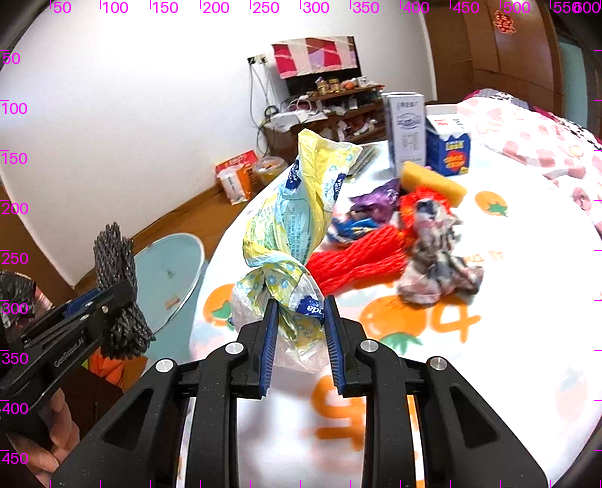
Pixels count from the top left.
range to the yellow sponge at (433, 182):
22 cm
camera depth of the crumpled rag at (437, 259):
17 cm
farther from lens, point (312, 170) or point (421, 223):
Point (421, 223)
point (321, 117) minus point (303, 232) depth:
148 cm
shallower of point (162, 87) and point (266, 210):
Point (266, 210)
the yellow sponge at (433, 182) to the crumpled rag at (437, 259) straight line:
11 cm
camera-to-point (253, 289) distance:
13 cm
